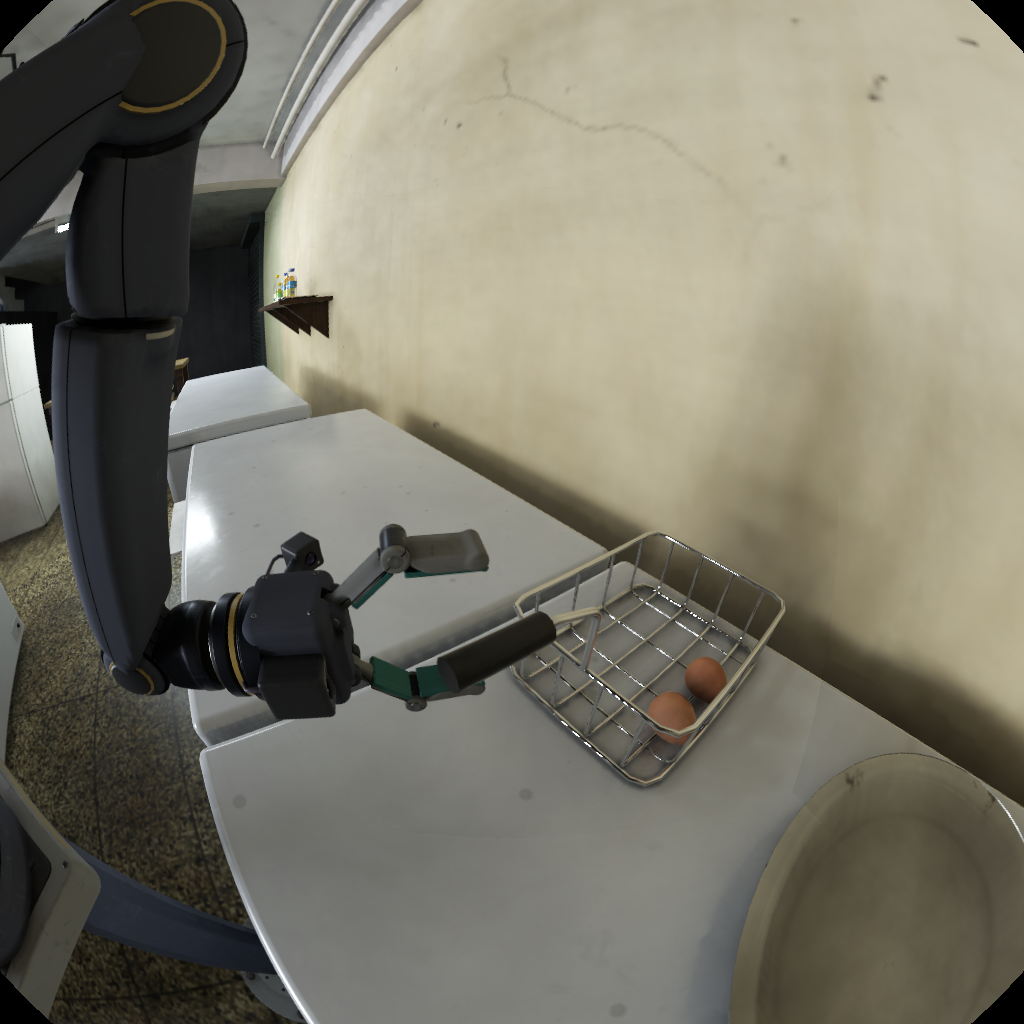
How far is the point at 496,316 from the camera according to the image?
922 mm

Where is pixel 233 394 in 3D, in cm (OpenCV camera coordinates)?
(-135.3, -57.1, 164.4)

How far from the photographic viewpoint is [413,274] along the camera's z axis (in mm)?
1172

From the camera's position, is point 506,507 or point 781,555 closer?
point 781,555

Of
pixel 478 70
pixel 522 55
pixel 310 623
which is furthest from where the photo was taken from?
pixel 478 70

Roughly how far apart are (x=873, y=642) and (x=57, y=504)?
489.6 cm

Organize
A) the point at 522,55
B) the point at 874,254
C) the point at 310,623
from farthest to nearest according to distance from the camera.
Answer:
the point at 522,55, the point at 874,254, the point at 310,623

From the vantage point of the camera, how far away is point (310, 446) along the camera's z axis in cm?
99.4

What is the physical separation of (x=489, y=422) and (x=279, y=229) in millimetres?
3823

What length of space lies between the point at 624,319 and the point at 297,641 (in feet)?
2.288

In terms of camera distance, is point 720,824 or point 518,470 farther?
point 518,470

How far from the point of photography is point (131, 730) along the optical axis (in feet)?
2.951

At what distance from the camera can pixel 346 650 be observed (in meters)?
0.204

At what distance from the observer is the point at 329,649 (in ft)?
0.637

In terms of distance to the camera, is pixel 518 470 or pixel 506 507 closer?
pixel 506 507

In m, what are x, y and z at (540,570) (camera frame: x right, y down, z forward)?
(0.040, 0.083, 0.583)

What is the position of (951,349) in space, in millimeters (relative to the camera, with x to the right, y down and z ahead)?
(535, -198, 269)

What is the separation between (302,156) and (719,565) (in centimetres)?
370.2

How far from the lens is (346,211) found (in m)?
1.519

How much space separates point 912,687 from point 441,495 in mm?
893

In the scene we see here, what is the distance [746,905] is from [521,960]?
177 millimetres

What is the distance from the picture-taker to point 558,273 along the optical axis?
0.740 meters

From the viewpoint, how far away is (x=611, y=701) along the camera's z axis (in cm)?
38.4
